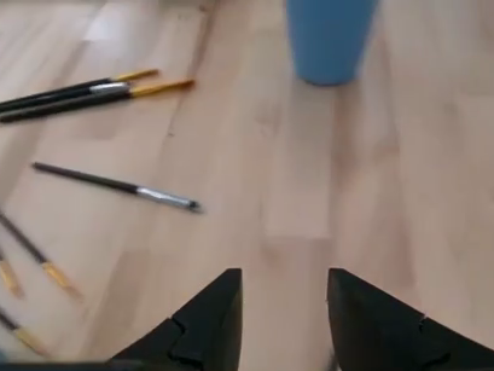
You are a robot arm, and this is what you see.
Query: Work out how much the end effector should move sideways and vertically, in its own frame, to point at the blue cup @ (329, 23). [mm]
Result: The gripper should go 46 millimeters right and 94 millimeters up.
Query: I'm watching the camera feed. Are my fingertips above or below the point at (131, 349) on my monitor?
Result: In the picture, the fingertips are above the point at (131, 349).
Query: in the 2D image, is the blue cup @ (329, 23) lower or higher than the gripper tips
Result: The blue cup @ (329, 23) is higher in the 2D image.
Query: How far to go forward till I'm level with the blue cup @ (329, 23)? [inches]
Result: Estimated 8.7 inches.
